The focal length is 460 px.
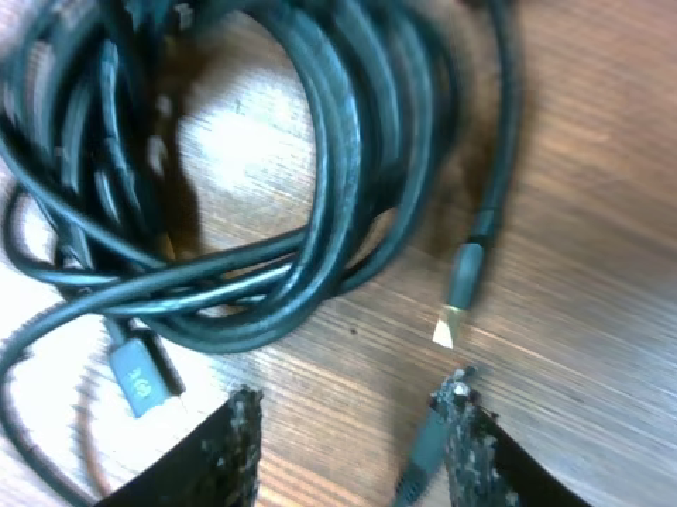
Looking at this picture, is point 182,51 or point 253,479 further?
point 182,51

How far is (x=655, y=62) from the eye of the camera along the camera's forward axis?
118mm

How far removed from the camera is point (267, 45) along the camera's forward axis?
0.441 ft

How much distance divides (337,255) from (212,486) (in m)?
0.058

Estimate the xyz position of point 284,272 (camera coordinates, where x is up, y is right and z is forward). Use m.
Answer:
(-0.005, -0.014, 0.118)

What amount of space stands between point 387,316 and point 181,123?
3.47 inches

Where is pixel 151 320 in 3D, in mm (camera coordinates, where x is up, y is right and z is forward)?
(-19, -53, 133)

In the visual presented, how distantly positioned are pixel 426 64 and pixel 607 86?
53 mm

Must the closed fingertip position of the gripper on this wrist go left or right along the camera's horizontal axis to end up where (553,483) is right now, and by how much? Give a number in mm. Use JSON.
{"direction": "right", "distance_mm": 26}

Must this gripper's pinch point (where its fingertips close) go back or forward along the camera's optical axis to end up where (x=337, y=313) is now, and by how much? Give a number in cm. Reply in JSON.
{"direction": "forward", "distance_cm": 5.3}

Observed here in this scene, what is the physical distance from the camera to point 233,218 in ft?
0.483

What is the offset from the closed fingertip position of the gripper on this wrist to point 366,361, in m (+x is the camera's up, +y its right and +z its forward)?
(-0.001, 0.006, 0.055)

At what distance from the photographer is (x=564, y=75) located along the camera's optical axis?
0.123 metres

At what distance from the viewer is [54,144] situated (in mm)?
128

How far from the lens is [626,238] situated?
12.8 cm

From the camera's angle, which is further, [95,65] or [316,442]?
[316,442]

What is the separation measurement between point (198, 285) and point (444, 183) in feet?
0.248

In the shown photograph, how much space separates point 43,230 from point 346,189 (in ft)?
0.376

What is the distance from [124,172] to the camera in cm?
13.4

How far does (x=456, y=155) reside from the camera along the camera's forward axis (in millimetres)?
132

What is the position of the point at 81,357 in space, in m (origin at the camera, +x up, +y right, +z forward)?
(-0.037, -0.093, 0.168)

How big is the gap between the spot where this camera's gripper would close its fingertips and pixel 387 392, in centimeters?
5.8

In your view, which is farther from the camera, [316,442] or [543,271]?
[316,442]

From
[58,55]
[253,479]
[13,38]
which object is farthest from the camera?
[13,38]

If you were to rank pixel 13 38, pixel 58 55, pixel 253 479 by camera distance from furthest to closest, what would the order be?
pixel 13 38, pixel 58 55, pixel 253 479

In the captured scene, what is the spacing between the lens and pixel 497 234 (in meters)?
0.134

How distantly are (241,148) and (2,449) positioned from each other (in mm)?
156
